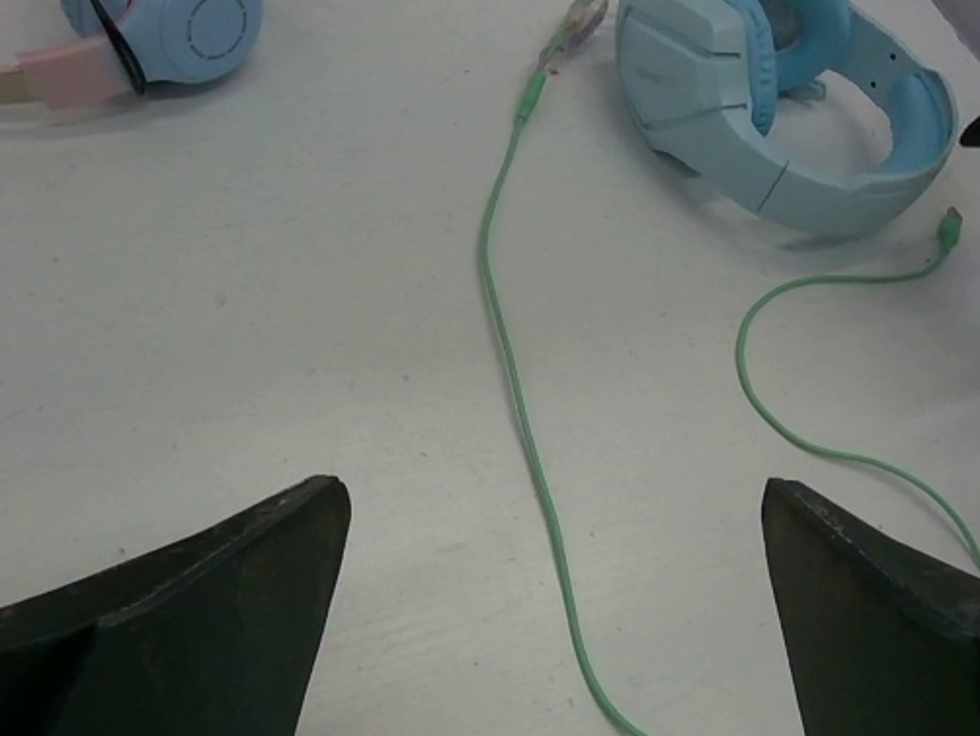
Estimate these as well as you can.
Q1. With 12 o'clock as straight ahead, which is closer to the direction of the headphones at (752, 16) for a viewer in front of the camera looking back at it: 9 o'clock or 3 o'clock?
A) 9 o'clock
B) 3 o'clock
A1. A)

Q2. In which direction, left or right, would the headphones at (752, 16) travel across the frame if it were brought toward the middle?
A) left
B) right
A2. A)

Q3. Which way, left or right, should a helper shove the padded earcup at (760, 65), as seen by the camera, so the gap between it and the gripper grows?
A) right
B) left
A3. A)

